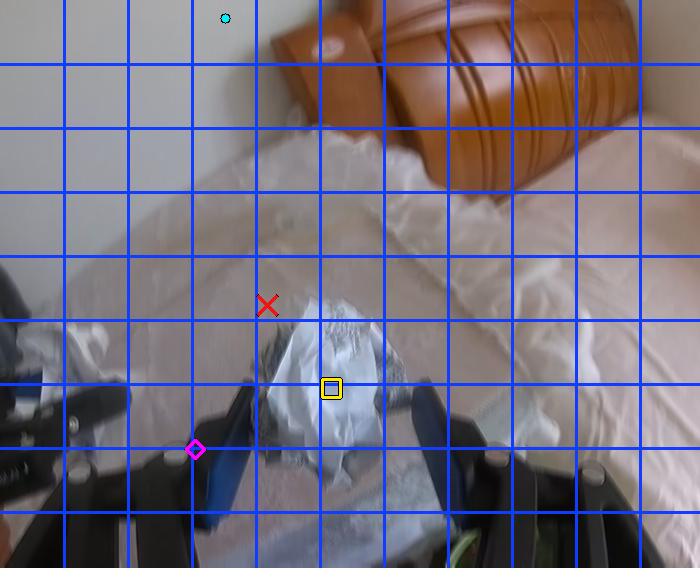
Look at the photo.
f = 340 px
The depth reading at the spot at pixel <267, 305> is 330 mm.
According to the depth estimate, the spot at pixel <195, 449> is 74 mm from the camera.
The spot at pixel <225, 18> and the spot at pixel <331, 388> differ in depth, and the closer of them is the spot at pixel <331, 388>.
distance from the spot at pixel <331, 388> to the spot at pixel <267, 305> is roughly 248 mm
